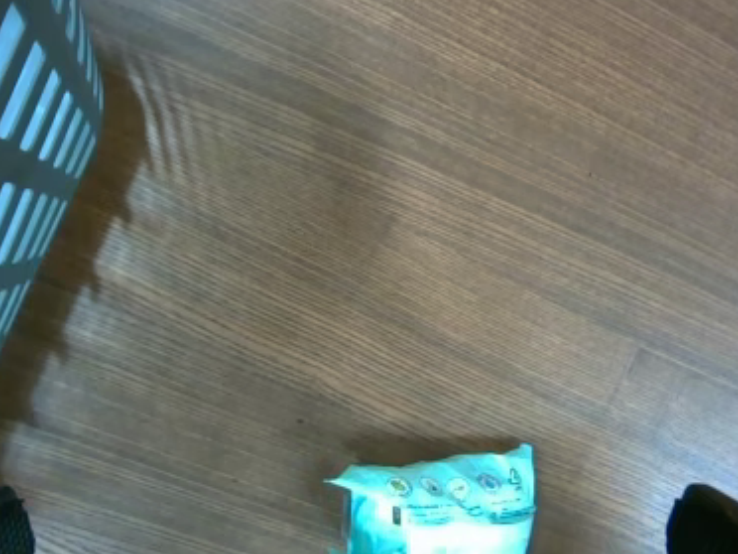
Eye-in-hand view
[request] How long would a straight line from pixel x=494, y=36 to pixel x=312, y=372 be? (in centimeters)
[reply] 20.6
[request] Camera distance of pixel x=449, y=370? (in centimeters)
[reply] 35.3
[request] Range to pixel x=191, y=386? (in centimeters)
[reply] 32.8
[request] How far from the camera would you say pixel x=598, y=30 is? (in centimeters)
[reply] 36.6
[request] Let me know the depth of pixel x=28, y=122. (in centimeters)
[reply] 17.6
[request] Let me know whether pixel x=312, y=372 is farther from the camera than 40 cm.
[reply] Nope
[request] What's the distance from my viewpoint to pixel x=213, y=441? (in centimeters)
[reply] 33.0
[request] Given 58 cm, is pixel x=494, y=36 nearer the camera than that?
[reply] Yep
